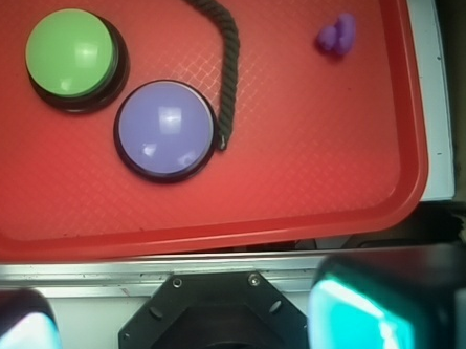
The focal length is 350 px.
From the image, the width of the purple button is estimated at 79 millimetres.
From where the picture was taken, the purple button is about 272 millimetres away.
